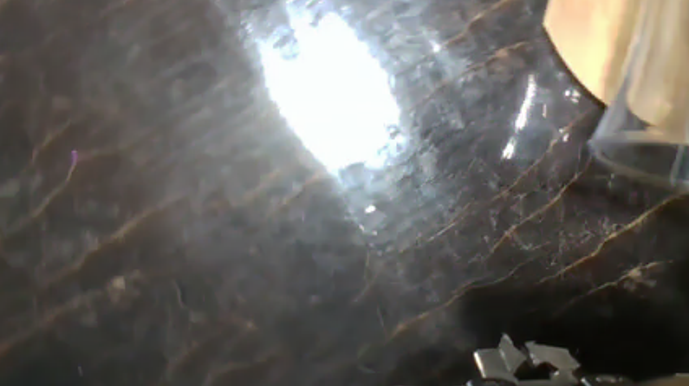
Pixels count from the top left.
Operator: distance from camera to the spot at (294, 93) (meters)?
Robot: 0.424 m
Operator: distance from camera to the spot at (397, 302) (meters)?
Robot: 0.422 m
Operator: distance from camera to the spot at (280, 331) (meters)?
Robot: 0.427 m
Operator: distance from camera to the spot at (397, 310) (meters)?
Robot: 0.422 m
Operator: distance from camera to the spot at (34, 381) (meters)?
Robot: 0.438 m
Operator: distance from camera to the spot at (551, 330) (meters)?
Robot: 0.416 m
